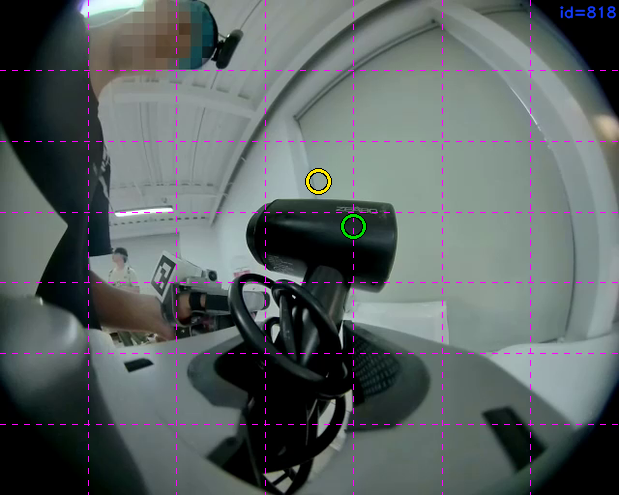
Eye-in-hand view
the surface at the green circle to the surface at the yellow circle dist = 43.3 in
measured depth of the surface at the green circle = 3.9 in
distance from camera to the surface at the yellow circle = 42.4 in
